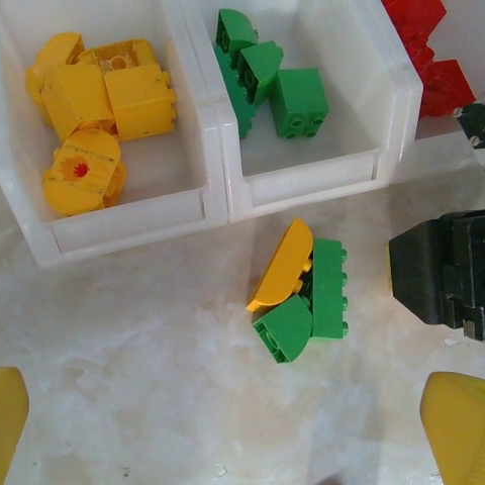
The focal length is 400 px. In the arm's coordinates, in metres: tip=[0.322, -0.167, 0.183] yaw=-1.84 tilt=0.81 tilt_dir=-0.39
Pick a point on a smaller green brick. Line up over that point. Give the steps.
Smaller green brick: pixel (298, 95)
Spot straight below the gripper: (189, 391)
Gap right in the picture ≈ 0.070 m
Gap up in the picture ≈ 0.201 m
Picture right, in the arm's axes = (cos(yaw), sin(yaw)) = (cos(-1.84), sin(-1.84)) = (-0.266, -0.964)
Picture up, in the arm's axes = (-sin(yaw), cos(yaw)) = (0.964, -0.266)
Move = gap right × picture right + gap up × picture up = 0.070 × (-0.266, -0.964) + 0.201 × (0.964, -0.266) = (0.175, -0.121) m
Goal = tip + move = (0.322, -0.167) + (0.175, -0.121) = (0.497, -0.288) m
Distance to move = √(0.175² + (-0.121)²) = 0.213 m
Lined up before the move (within 0.02 m)? 0.213 ≥ 0.02, so no
